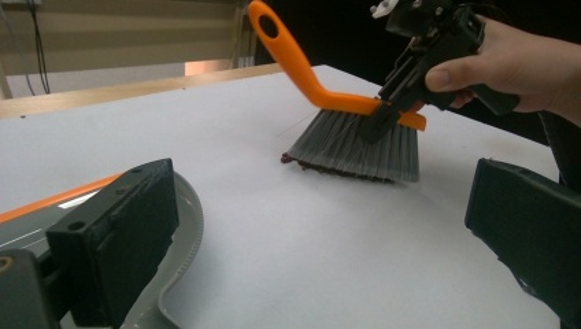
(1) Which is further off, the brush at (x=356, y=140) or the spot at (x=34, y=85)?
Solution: spot at (x=34, y=85)
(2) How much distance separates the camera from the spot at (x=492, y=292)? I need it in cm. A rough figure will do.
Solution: 23
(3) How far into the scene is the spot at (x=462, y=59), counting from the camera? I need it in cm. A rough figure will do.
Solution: 24
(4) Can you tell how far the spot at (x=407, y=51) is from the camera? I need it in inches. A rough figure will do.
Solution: 12
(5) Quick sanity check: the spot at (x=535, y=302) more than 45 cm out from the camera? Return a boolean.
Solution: false
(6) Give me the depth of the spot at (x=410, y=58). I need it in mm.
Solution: 297
